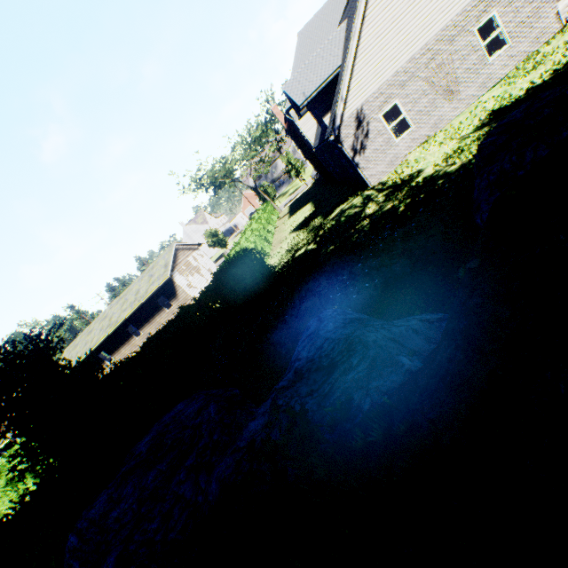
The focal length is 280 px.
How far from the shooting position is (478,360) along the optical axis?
1.14 meters

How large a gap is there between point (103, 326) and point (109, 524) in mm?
32515

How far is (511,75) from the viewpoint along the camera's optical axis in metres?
12.6

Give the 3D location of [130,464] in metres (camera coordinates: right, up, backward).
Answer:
(-2.31, -2.72, -4.27)

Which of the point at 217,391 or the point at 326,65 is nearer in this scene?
the point at 217,391

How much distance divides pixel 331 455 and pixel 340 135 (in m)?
15.5

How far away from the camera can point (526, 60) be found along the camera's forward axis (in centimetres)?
1240

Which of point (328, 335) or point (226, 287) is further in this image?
point (226, 287)

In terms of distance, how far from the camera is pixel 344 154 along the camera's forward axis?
1556 cm

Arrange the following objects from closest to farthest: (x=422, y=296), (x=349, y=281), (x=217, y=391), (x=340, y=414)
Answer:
(x=340, y=414), (x=217, y=391), (x=422, y=296), (x=349, y=281)

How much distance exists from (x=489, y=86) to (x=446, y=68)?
2.25 m

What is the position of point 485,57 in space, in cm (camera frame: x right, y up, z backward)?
(918, 1035, -1297)

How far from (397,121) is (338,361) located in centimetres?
1549

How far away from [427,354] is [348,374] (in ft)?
2.64

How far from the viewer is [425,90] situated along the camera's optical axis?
13.5 meters

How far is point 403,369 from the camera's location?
5.77ft

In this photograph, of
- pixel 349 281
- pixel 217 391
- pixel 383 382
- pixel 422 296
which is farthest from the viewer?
pixel 349 281

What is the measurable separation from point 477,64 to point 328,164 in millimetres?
11817

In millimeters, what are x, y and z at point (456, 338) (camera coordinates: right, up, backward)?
(798, -252, -1313)

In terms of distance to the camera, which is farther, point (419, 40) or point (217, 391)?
point (419, 40)

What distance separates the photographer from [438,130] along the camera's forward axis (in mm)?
14078

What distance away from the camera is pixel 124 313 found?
93.3 ft

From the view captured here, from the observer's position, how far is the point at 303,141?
1080 inches
